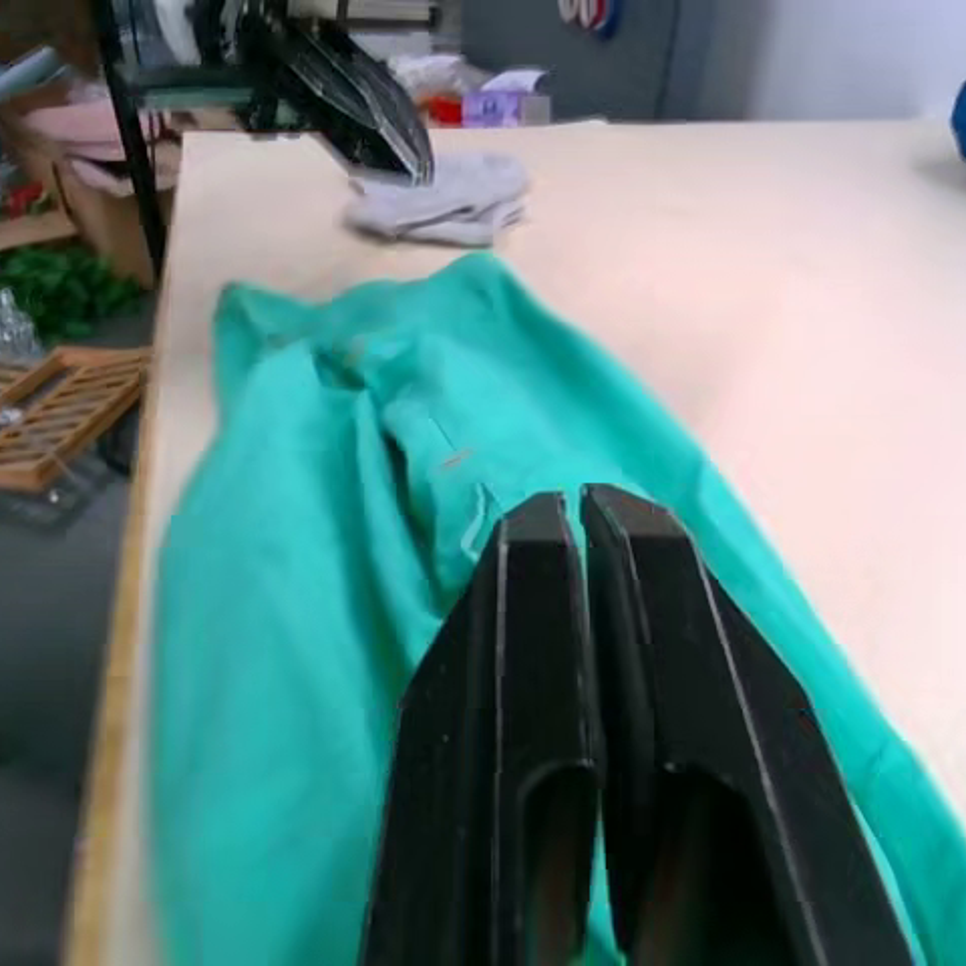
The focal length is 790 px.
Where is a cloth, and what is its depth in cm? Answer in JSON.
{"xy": [469, 202], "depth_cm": 54.8}
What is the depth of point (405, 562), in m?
0.222
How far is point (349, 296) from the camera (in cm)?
36.7
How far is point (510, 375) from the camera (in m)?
0.331
